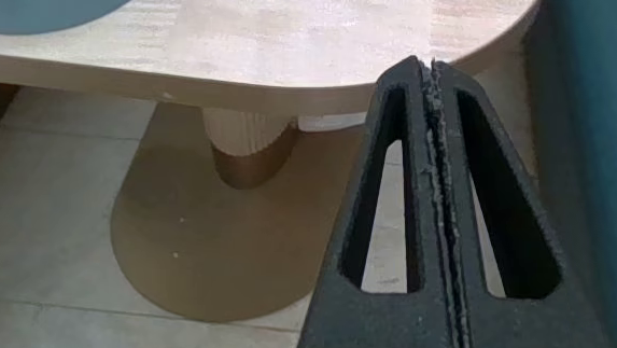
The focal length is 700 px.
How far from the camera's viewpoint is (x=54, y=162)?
46.60 inches

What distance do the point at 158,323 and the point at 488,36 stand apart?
2.553 feet

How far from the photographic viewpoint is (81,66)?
33.3 centimetres

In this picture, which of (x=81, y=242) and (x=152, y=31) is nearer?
(x=152, y=31)

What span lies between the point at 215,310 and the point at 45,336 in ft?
0.76

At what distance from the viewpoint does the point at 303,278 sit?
104.1 cm

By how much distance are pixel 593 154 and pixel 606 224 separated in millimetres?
88

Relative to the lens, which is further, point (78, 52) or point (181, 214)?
point (181, 214)

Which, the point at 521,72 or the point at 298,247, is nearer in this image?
the point at 298,247

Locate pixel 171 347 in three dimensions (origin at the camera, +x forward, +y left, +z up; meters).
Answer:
(0.984, 0.184, -0.235)

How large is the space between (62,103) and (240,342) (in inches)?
22.55

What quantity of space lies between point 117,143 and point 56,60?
0.89 meters

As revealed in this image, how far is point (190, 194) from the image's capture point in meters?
1.13

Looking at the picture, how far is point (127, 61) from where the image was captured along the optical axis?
33.3 centimetres

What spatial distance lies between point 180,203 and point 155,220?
46 mm

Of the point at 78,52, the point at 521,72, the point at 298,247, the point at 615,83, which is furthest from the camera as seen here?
the point at 521,72

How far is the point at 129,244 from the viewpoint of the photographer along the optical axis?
1.08m

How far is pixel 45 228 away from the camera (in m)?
1.10

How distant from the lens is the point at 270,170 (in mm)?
1128

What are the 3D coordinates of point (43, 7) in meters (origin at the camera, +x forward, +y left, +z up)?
(0.333, 0.125, 0.080)

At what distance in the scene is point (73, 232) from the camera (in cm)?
110.0

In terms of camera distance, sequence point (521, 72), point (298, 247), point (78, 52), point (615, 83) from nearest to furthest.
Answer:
point (78, 52) → point (615, 83) → point (298, 247) → point (521, 72)

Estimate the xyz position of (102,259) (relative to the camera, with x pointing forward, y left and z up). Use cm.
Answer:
(106.9, 30.3, -12.5)
